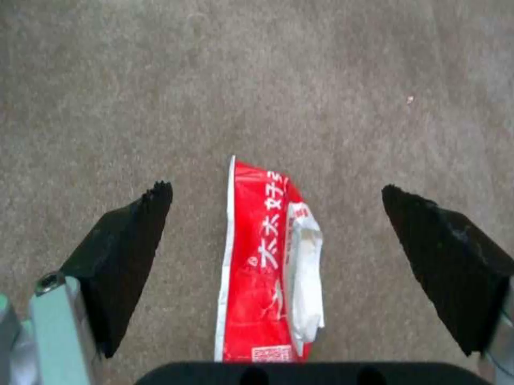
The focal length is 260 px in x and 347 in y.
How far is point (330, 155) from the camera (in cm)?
33.6
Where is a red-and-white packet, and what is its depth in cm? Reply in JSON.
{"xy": [270, 302], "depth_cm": 26.3}
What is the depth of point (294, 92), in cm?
35.3
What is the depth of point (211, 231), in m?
0.278
